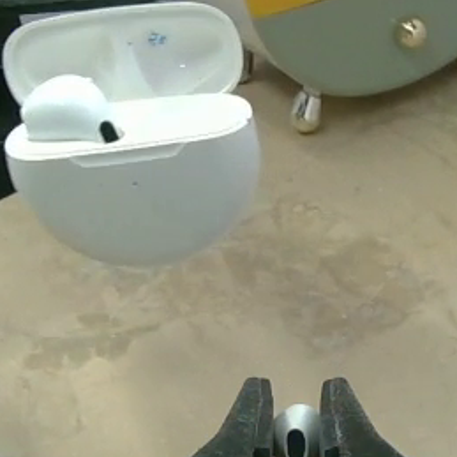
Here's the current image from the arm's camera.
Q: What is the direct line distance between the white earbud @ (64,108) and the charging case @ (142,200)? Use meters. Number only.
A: 0.022
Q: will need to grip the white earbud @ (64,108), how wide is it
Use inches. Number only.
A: 0.6
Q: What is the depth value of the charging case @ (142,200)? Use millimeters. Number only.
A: 133
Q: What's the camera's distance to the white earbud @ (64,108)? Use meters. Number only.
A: 0.127
